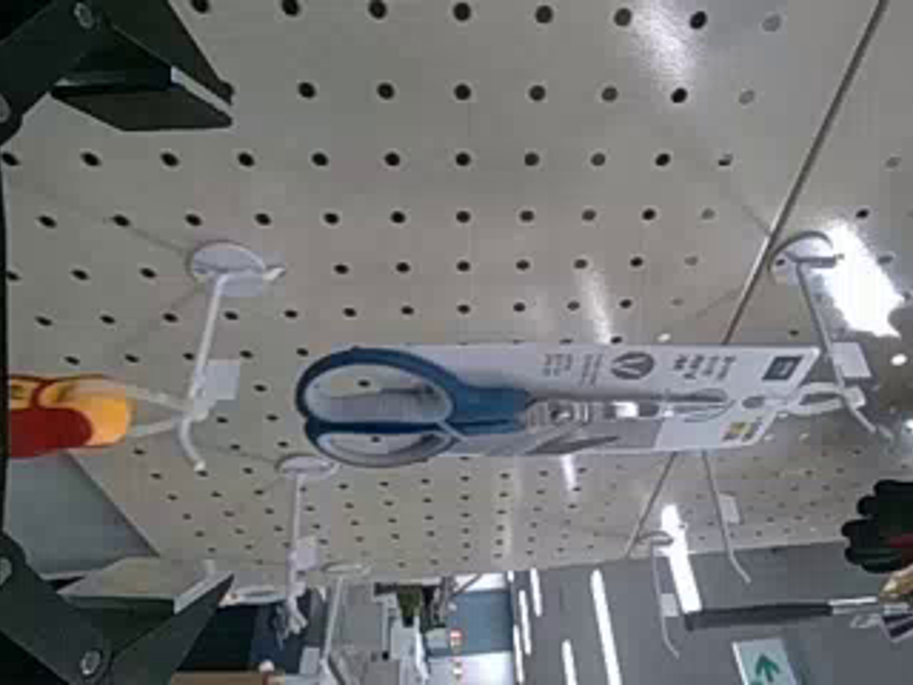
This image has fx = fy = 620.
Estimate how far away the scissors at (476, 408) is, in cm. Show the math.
Actual span: about 17.5 cm
Opposite edges: (298, 408), (726, 408)
Span in pixels = 726 - 298 = 428 px
Distance = focal length * actual span / span in pixels = 620 * 17.5 / 428 = 25.4 cm
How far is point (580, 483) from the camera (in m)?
0.482
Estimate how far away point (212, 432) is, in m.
0.378
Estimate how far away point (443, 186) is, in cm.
26.7
